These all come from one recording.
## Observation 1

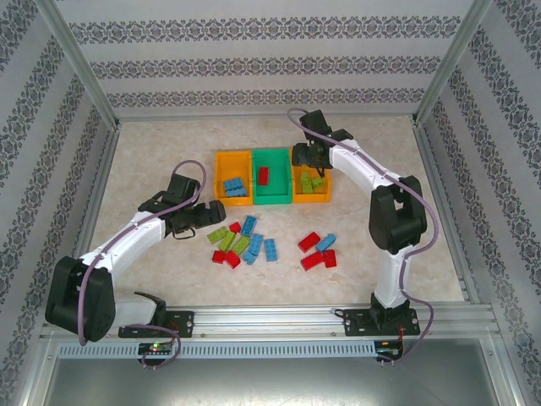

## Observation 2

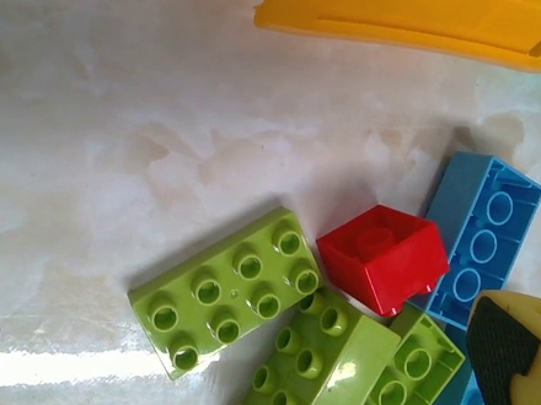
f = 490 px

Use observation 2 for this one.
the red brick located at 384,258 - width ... 4 centimeters
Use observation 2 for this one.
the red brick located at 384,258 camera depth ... 16 centimeters
